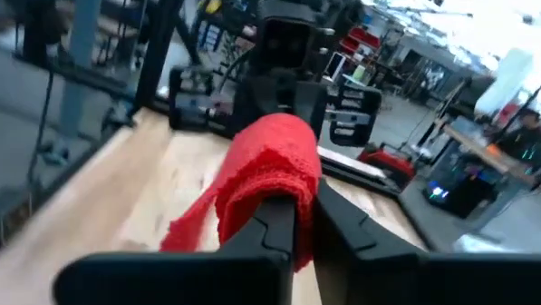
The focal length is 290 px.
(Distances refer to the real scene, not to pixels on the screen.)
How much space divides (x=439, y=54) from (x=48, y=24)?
485.3 cm

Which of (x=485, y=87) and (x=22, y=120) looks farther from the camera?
(x=485, y=87)

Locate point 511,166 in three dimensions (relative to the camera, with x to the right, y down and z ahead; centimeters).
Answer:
(224.1, 12.9, 272.4)

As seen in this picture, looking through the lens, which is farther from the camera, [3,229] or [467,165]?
[467,165]

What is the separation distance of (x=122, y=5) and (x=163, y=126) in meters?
1.266

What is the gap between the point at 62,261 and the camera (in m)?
0.327

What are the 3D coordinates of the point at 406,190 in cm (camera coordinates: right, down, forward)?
(146.3, 40.2, 317.7)

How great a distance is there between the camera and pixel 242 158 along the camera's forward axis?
0.102m

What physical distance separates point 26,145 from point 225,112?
1719mm

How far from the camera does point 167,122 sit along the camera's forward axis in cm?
69.1

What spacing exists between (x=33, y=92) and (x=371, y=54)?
13.403ft

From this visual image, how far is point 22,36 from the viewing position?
608 millimetres

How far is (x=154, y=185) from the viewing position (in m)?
0.494

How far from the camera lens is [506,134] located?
3.213m

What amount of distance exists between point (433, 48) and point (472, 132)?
1.638m

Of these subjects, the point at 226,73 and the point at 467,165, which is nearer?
the point at 226,73

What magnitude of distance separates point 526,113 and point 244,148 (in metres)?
4.426

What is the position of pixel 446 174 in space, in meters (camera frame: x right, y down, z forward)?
(1.926, 0.241, 3.222)

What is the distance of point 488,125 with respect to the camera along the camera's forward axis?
3.350 metres

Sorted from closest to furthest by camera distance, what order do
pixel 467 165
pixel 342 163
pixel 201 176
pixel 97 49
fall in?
pixel 201 176
pixel 342 163
pixel 97 49
pixel 467 165

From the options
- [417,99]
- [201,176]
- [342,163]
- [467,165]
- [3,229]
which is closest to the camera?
[3,229]

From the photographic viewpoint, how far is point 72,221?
0.375 m

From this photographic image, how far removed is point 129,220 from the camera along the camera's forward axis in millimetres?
413
